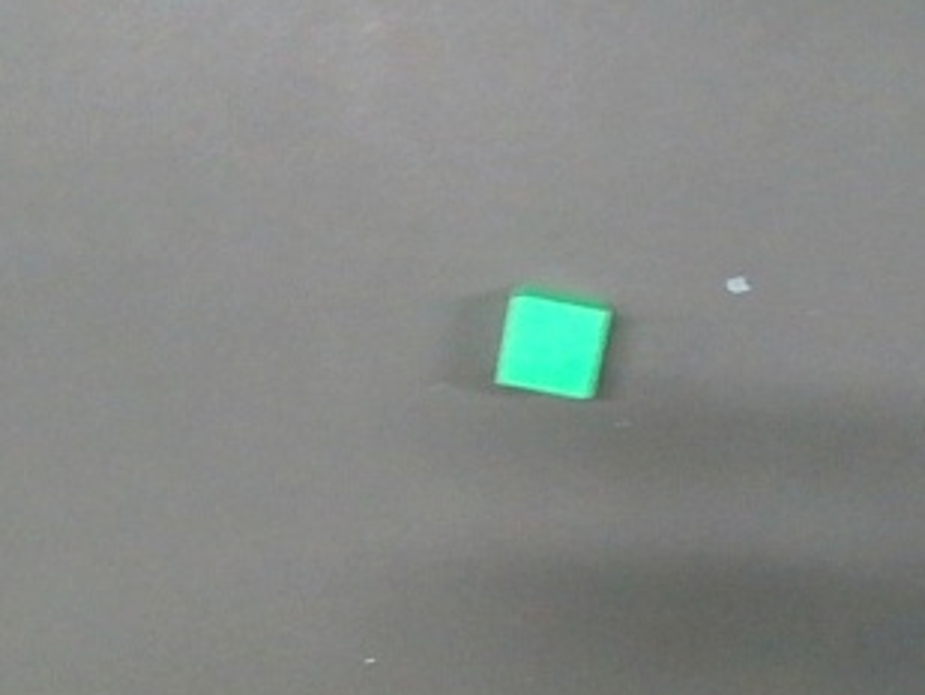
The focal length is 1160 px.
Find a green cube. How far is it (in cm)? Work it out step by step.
Pixel: (552, 351)
Opposite edges: (544, 394), (563, 294)
Size in pixels = sqrt((563 - 544)^2 + (394 - 294)^2) = 102 px
True size ≈ 4.0 cm
Depth = focal length * true size / size in pixels = 1160 * 4.0 / 102 = 45.5 cm
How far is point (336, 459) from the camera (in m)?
0.490
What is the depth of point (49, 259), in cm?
47.7
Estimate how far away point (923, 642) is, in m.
0.497
